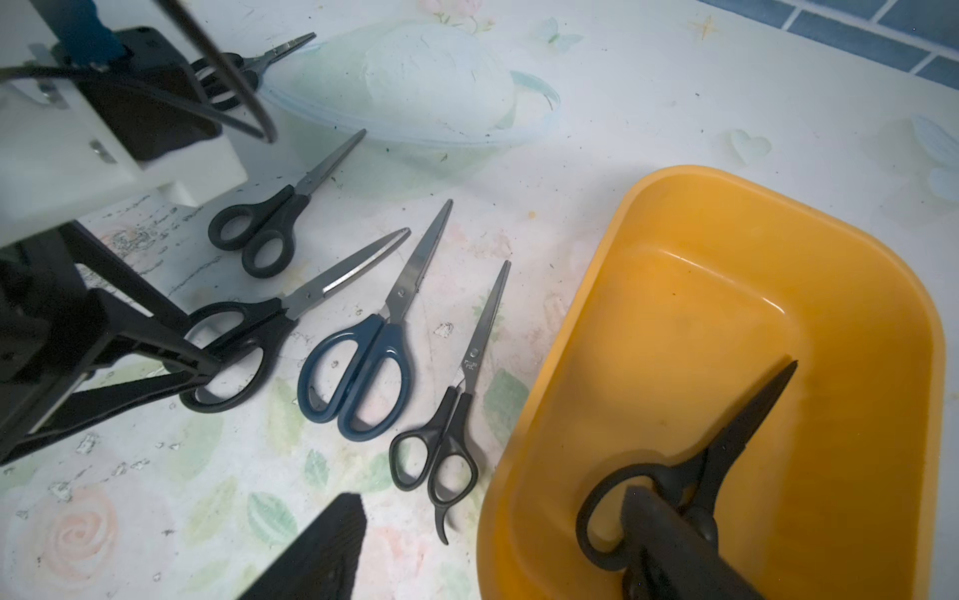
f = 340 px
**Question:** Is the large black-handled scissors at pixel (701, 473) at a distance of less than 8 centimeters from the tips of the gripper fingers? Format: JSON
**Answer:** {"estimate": false}

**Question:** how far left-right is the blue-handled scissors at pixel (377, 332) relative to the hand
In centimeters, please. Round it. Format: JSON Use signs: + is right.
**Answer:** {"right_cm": -7}

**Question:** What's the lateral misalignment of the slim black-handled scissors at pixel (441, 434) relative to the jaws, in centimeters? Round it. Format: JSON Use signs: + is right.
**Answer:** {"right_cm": -3}

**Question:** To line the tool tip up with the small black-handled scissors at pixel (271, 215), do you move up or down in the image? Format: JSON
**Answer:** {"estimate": "up"}

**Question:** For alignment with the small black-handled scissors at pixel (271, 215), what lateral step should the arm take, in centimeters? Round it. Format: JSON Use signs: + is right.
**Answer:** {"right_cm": -16}

